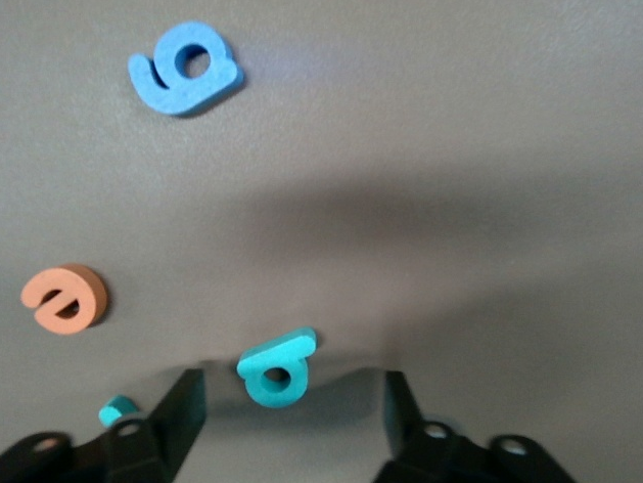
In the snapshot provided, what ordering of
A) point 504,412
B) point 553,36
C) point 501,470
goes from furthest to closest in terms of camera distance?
point 504,412
point 553,36
point 501,470

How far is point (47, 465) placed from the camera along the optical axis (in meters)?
0.10

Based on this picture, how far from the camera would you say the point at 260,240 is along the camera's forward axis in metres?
0.15

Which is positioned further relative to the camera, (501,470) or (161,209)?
(161,209)

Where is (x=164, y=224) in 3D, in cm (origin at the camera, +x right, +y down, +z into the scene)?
(-5.8, -0.6, 14.7)

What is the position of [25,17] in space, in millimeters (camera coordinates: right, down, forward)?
(-100, -75, 133)

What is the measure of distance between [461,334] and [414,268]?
0.110 ft

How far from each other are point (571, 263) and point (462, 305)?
4.4 cm

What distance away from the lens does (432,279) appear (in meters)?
0.15

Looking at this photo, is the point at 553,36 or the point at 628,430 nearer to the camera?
the point at 553,36

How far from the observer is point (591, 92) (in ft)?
0.45

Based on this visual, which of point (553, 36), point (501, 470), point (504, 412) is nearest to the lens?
point (501, 470)

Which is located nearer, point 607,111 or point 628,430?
point 607,111

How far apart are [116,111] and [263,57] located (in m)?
0.06

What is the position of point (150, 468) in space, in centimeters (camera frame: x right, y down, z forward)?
(-3.9, 5.2, 9.0)

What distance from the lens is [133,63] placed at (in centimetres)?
12.8

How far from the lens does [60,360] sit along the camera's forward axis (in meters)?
0.16

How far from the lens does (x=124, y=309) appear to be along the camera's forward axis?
15.3 cm

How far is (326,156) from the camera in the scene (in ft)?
0.47

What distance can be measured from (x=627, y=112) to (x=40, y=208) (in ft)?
0.71

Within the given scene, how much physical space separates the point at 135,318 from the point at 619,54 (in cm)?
20.1

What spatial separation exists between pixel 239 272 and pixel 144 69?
0.08 meters

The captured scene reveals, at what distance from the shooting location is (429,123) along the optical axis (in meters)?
0.14
